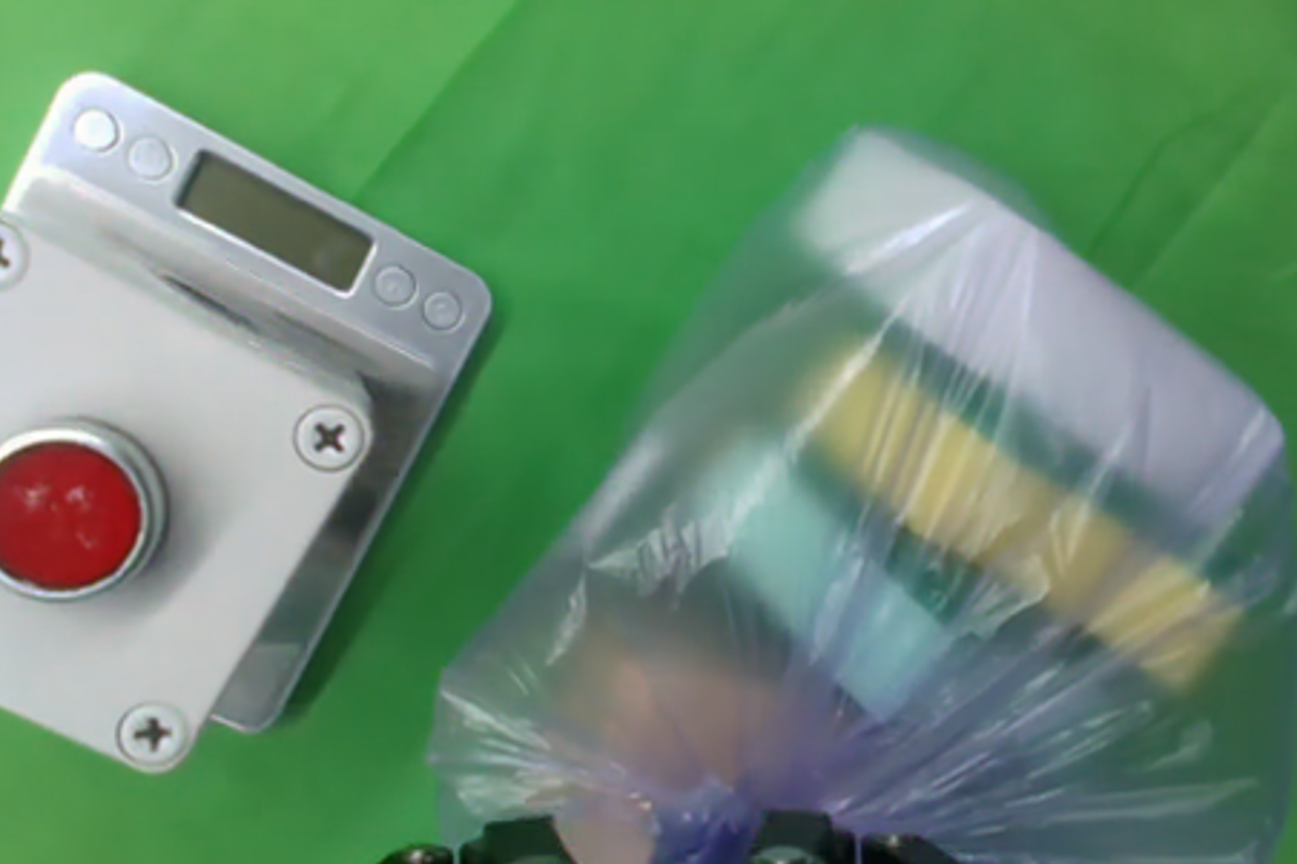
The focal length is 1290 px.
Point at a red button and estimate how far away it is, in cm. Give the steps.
Location: (58, 503)
Edge pixels: (58, 443), (58, 592)
Apparent size = 592 - 443 = 149 px
Actual size ~ 2.4 cm
Distance from the camera = focal length * actual size / apparent size = 1290 * 2.4 / 149 = 20.8 cm
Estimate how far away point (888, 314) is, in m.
0.246
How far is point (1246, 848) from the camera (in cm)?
27.1
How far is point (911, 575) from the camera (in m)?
0.250
